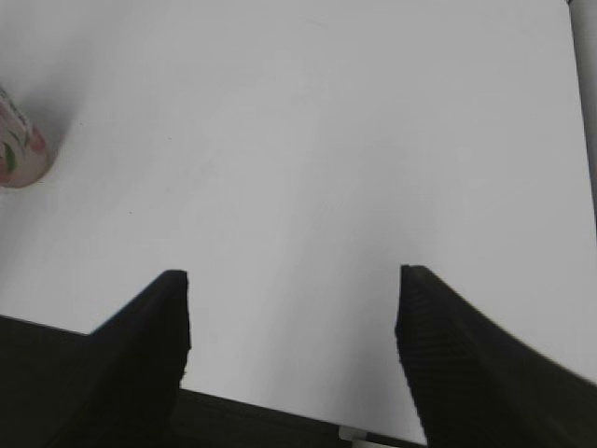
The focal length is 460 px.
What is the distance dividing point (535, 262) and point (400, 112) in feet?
0.693

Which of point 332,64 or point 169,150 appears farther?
point 332,64

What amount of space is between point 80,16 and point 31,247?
29.7 centimetres

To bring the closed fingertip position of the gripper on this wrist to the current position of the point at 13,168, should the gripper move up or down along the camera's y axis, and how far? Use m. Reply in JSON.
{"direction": "up", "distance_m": 0.060}

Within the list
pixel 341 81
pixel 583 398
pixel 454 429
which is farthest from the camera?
pixel 341 81

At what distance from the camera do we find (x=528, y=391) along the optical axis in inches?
2.66

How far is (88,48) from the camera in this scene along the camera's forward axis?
540 mm

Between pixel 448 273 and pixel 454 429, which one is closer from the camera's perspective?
pixel 454 429

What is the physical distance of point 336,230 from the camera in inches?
18.00

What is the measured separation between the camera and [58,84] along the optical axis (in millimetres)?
516

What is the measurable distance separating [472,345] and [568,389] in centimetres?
1.6

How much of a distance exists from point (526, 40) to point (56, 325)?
2.003ft

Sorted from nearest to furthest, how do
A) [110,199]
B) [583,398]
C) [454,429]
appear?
[583,398] → [454,429] → [110,199]

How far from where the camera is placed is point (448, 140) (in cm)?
50.8

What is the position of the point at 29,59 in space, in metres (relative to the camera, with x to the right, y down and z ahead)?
(-0.311, -0.170, 0.529)

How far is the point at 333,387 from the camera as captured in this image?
39.5 centimetres

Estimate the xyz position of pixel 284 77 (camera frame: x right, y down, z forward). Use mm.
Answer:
(-19, -151, 535)

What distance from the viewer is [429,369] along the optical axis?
0.323ft

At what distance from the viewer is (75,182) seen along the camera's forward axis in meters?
0.467

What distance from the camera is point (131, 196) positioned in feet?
1.518

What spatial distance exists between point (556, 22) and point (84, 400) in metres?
0.689

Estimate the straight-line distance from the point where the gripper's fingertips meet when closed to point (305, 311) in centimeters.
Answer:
30.9

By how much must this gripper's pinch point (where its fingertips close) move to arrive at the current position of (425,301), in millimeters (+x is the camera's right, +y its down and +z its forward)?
(28, -5, -23)

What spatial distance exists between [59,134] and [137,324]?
0.468 metres

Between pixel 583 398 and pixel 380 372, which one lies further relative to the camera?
pixel 380 372

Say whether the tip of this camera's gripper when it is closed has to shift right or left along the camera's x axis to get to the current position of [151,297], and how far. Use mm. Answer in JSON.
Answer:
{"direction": "left", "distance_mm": 31}

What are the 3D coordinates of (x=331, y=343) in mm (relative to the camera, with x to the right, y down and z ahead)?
(28, 122, 410)
